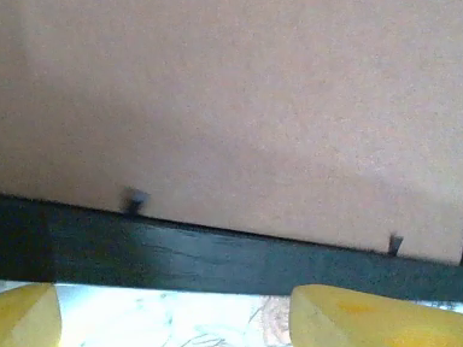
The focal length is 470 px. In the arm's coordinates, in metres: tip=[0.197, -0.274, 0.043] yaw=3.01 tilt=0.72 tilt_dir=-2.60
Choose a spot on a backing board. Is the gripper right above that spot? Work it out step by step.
Backing board: at (159, 23)
Where the gripper would land: (127, 266)
Offset right in the image: about 0.010 m
Offset up in the image: about 0.062 m
Image right, in the arm's axes = (cos(yaw), sin(yaw)) = (cos(3.01), sin(3.01)) = (-0.991, 0.131)
Image up, in the arm's axes = (-sin(yaw), cos(yaw)) = (-0.131, -0.991)
Move = offset right * image right + offset up * image up = 0.010 * (-0.991, 0.131) + 0.062 * (-0.131, -0.991) = (-0.018, -0.060) m
New position = tip + move = (0.197, -0.274) + (-0.018, -0.060) = (0.179, -0.334) m
Distance to move = sqrt((-0.018)^2 + (-0.060)^2) = 0.063 m
Lined up (within 0.02 m)? 0.063 >= 0.02, so no
